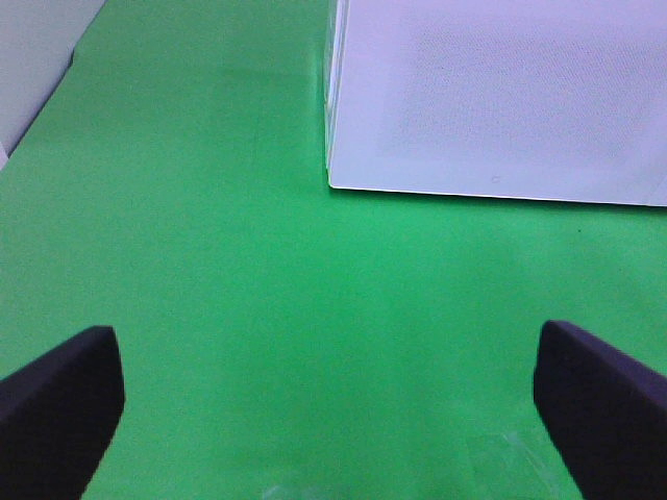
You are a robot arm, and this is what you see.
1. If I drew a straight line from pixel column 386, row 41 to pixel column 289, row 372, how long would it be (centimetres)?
27.8 cm
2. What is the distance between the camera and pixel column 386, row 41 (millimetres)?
420 mm
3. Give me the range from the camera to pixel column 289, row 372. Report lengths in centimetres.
40.8 cm
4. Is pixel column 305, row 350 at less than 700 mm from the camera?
yes
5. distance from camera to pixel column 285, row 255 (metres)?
0.489 m
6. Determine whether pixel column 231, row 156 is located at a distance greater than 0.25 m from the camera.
yes
